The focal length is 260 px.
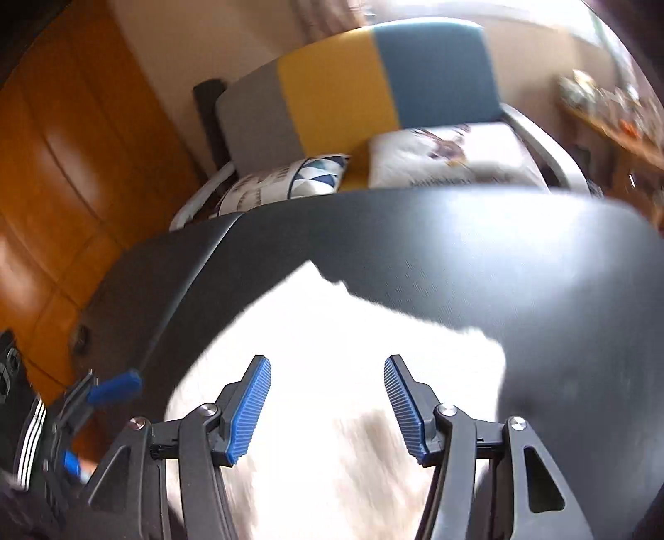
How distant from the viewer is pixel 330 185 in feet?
2.472

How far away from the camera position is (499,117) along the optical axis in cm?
56.1

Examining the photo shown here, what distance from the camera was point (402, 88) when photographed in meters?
0.624

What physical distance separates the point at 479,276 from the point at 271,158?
98.6 centimetres

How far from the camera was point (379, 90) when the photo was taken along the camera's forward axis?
2.145 ft

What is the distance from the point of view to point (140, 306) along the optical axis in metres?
0.480

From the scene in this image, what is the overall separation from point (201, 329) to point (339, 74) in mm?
892

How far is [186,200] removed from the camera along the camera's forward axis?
1.358 m

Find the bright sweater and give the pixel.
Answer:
(332, 332)

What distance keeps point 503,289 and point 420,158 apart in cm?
52.6

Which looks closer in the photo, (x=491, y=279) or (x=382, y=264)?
(x=491, y=279)

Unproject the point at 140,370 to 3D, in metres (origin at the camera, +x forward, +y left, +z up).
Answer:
(0.339, 0.323, -0.139)

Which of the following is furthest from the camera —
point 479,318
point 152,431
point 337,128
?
point 337,128

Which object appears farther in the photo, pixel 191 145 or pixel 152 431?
pixel 191 145

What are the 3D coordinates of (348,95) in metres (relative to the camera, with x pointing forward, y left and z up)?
(0.699, -0.076, 0.678)

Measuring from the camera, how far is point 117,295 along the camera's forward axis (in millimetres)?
605

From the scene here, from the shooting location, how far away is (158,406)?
27.5 cm

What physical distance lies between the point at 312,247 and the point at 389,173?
41.9cm
